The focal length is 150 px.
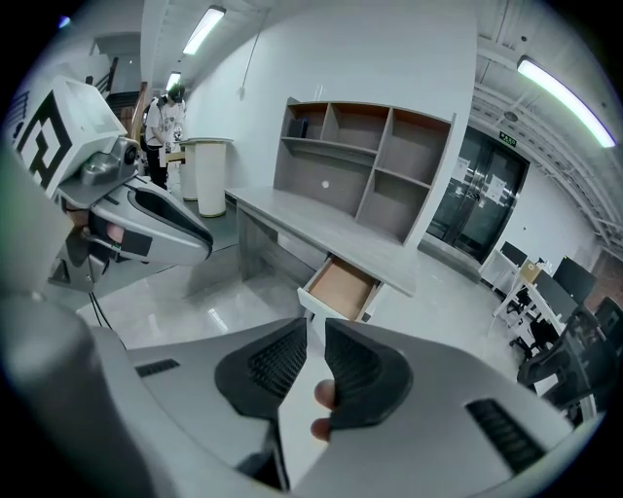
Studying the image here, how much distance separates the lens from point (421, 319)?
1125mm

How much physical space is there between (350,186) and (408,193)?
306mm

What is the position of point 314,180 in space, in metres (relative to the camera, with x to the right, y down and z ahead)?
(0.002, -0.432, 0.890)

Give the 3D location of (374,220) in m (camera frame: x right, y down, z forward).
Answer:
(0.323, -0.150, 0.756)

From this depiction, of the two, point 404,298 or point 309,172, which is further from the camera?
point 404,298

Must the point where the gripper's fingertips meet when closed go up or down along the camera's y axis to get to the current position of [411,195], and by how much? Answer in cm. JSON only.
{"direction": "up", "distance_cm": 30.7}

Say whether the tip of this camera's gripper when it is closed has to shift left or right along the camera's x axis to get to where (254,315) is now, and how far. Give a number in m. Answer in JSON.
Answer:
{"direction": "left", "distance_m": 0.396}

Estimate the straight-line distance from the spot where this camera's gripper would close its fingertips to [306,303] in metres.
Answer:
0.356

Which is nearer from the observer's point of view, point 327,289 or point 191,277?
point 327,289

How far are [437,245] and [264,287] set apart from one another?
330.5 cm

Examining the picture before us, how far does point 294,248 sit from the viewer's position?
1089 millimetres

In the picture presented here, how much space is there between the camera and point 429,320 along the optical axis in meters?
1.122

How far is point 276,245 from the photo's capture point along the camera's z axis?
1.075 meters

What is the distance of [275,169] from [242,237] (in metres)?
0.493

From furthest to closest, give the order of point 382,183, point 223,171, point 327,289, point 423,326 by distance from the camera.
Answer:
point 223,171 → point 423,326 → point 382,183 → point 327,289

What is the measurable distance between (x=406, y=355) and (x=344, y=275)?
48.9cm

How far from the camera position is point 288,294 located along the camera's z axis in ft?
3.680

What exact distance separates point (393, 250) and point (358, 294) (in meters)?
0.224

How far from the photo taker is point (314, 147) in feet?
2.581

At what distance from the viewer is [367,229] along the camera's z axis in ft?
2.188

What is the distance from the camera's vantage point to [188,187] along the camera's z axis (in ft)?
4.735

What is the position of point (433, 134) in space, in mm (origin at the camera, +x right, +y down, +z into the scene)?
(528, -503, 445)

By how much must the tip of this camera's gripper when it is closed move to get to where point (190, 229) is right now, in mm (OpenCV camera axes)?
(-127, -73, 24)

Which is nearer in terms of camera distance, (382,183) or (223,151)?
(382,183)

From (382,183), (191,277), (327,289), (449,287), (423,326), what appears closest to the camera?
(327,289)

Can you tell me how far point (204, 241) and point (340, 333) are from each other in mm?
135

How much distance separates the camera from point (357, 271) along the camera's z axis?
0.541 meters
